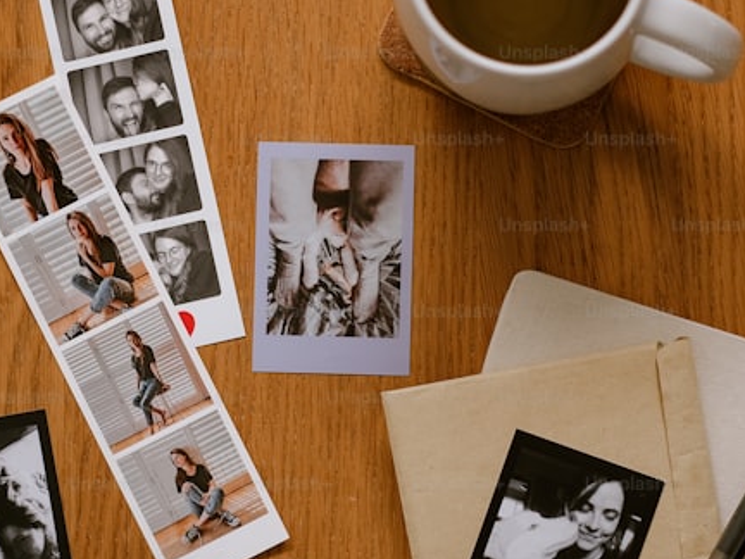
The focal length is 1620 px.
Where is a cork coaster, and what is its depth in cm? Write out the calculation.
Location: (526, 125)
Edge pixels: (399, 76), (609, 83)
Apparent size = √((609 − 399)² + (83 − 76)²) = 210 px
Actual size ≈ 8.0 cm
Depth = focal length × actual size ÷ apparent size = 1620 × 8.0 ÷ 210 = 61.7 cm
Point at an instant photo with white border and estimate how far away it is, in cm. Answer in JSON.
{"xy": [106, 373], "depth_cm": 62.5}
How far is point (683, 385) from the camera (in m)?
0.61
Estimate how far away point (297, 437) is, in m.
0.62
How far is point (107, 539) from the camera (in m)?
0.62
